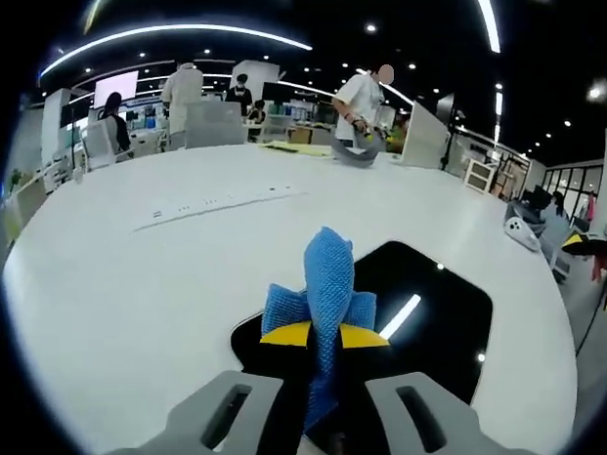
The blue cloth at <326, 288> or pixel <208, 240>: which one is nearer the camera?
the blue cloth at <326, 288>
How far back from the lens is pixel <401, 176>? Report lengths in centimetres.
68.8 cm
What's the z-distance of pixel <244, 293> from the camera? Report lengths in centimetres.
15.3 cm
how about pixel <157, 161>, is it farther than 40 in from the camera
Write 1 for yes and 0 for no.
0
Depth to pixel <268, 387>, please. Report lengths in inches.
2.0 in
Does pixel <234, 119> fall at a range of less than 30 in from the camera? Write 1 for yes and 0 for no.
0
